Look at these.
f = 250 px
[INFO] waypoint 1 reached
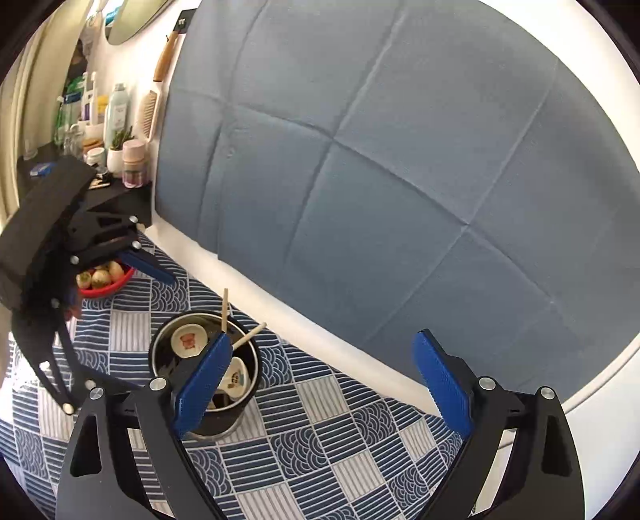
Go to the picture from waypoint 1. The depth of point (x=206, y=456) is 22.7 centimeters.
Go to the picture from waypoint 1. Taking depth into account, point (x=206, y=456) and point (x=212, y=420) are 15.0 centimeters apart.
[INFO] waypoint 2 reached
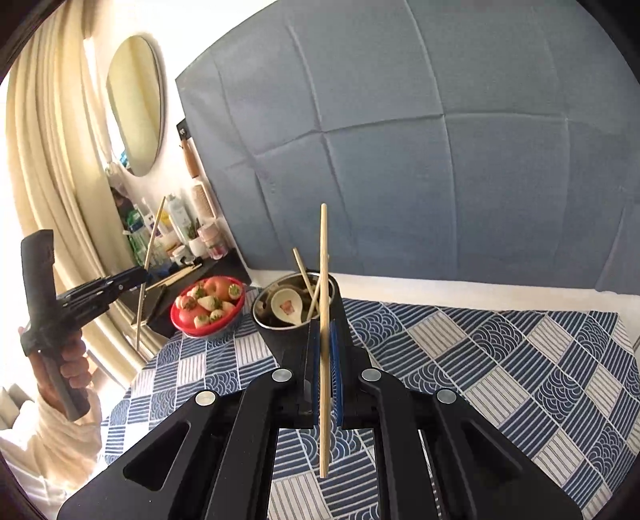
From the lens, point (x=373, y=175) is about 39.0 centimeters away.
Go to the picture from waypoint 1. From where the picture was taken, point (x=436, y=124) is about 23.4 centimeters away.
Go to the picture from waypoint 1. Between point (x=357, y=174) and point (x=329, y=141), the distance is 5.7 centimeters.
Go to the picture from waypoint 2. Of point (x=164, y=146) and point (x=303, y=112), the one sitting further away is point (x=164, y=146).
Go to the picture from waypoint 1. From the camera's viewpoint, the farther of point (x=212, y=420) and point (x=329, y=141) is point (x=329, y=141).
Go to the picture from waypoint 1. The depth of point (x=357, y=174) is 30.1 centimeters.
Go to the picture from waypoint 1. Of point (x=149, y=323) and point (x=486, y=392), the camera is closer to point (x=486, y=392).
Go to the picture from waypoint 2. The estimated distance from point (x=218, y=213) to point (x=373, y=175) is 46.3 centimeters.
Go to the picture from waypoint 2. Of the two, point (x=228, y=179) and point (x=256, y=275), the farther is point (x=256, y=275).
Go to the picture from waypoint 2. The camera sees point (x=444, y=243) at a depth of 39.8 centimeters.
